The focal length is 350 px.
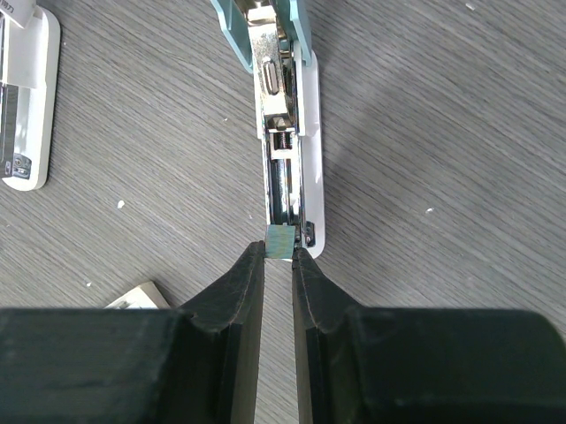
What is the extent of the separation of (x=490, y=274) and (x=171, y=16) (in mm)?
207

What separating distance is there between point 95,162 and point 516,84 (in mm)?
223

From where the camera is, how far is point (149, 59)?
18.6 centimetres

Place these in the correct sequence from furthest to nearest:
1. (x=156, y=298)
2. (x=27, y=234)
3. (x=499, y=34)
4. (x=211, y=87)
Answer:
1. (x=27, y=234)
2. (x=156, y=298)
3. (x=211, y=87)
4. (x=499, y=34)

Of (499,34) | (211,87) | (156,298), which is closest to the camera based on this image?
(499,34)

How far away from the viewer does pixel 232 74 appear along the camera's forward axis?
0.582 ft

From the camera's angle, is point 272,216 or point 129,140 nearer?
point 272,216

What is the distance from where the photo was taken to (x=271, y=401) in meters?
0.209

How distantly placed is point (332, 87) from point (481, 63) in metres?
0.066

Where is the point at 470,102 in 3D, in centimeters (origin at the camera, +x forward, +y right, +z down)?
(15.5, 8.4, -5.0)

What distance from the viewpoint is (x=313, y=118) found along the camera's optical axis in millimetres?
163

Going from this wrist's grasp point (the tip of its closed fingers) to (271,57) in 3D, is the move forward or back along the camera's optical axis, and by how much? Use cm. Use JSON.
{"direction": "back", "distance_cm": 2.0}

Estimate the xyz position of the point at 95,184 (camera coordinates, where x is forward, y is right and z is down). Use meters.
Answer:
(0.209, -0.115, -0.017)

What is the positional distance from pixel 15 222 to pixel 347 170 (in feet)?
0.721

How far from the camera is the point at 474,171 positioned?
6.29 inches

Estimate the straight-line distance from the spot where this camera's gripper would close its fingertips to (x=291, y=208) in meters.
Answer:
0.023

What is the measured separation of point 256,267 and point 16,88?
0.576 ft

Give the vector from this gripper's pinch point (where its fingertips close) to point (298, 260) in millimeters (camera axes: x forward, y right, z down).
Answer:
(-28, 8, -1)

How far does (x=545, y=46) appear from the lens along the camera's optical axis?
14.5cm

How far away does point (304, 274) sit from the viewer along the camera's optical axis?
0.349 ft

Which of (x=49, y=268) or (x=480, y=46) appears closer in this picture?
(x=480, y=46)

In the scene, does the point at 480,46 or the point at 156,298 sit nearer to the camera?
the point at 480,46

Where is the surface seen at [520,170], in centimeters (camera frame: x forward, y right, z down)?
(15.5, 10.7, -1.9)

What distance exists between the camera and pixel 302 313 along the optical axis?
0.079 metres

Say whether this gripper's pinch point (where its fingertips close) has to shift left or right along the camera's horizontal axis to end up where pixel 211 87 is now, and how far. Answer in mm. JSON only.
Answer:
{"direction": "left", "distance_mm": 35}

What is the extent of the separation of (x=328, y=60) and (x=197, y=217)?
0.355 ft

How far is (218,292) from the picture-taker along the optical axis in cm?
9.1
